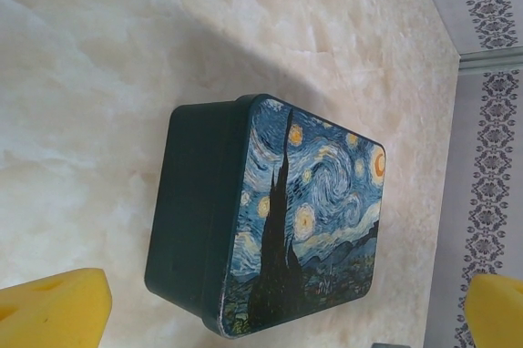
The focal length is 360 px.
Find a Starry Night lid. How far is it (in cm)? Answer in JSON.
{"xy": [304, 246], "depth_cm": 22.5}
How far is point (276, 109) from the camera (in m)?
0.199
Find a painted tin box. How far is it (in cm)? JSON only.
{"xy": [266, 228], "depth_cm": 19.7}
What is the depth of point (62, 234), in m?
0.186
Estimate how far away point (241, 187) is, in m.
0.182
